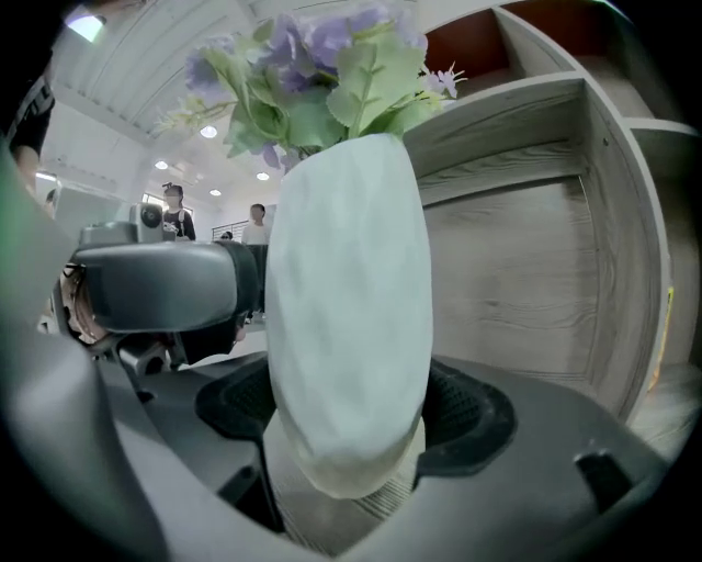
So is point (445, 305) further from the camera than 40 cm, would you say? No.
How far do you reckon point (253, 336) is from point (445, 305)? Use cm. That's roughly 47.5 cm.
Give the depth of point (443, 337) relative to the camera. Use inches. Around 10.3 in.
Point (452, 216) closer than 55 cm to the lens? Yes.
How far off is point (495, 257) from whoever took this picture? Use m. Depth: 0.202 m.
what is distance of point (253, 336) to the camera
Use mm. Depth: 411 mm.
